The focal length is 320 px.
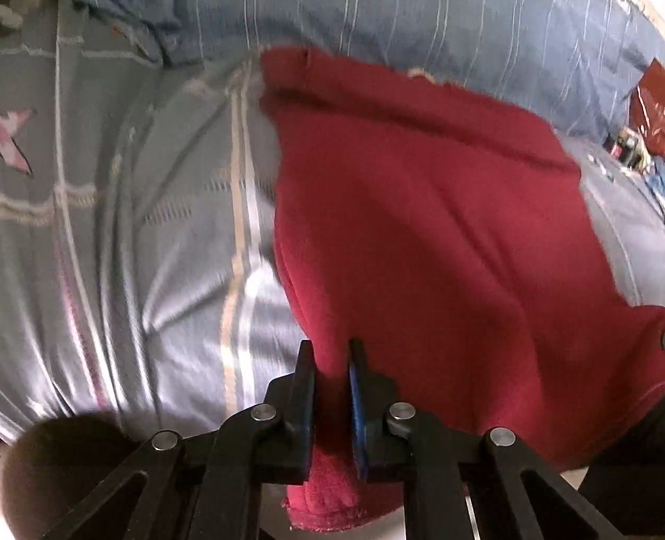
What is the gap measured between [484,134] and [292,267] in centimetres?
28.4

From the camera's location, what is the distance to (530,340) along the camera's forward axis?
0.171 metres

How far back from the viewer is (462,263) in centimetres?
19.1

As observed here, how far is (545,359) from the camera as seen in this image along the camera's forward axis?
0.175 m

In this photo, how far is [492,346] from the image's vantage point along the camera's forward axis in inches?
6.42

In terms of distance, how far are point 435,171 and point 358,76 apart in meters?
0.153

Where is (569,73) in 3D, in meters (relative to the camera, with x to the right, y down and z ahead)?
(0.481, -0.392, 0.436)

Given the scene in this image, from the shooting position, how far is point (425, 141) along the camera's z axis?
287 mm

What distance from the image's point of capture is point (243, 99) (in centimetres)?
30.2

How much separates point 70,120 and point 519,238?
15.73 inches

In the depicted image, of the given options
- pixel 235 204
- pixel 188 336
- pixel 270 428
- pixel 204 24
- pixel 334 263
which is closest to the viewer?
pixel 270 428

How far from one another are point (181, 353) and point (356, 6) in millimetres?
495

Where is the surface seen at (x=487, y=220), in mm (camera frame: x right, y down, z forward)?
(122, -38, 233)

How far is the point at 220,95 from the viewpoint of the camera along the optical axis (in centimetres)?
30.1

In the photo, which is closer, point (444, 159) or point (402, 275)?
point (402, 275)

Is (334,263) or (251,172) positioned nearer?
(334,263)

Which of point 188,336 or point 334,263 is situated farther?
point 188,336

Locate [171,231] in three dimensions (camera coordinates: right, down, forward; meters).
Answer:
(-0.112, -0.027, 0.207)

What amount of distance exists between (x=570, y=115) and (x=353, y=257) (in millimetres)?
680

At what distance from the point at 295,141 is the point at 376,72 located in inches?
6.74

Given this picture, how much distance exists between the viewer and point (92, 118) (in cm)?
22.6

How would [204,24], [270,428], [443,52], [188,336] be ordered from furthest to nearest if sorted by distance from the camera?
[443,52], [204,24], [188,336], [270,428]

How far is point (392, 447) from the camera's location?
70 millimetres
